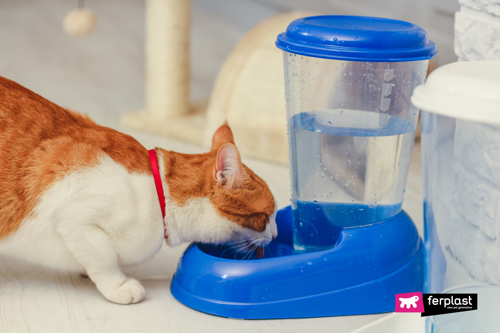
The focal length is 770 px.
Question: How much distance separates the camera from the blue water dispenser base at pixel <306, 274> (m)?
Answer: 0.765

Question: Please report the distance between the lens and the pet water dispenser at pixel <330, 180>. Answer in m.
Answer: 0.800

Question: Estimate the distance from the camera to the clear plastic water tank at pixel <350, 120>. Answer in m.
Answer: 0.781

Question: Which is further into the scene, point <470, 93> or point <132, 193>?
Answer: point <132, 193>

